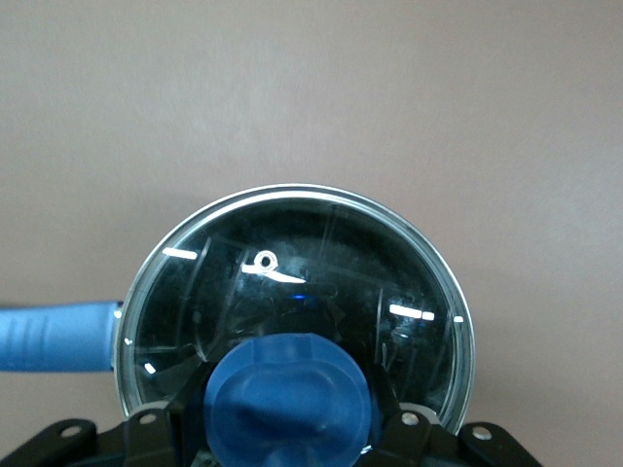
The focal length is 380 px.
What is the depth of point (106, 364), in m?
0.203
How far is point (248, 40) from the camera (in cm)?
26.4
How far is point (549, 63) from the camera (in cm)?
27.2
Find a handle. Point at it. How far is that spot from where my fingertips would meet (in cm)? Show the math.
Where the fingertips would meet: pixel (290, 380), depth ≈ 16.4 cm
Handle: pixel (59, 338), depth ≈ 19.1 cm
Forward = object depth - fingertip depth = 19.1 - 16.4 = 2.7 cm
Right of the fingertips ≈ -12.0 cm
Down from the fingertips ≈ -1.1 cm
Straight-line distance = √(forward² + right² + down²) = √(2.7² + (-12.0)² + (-1.1)²) = 12.3 cm
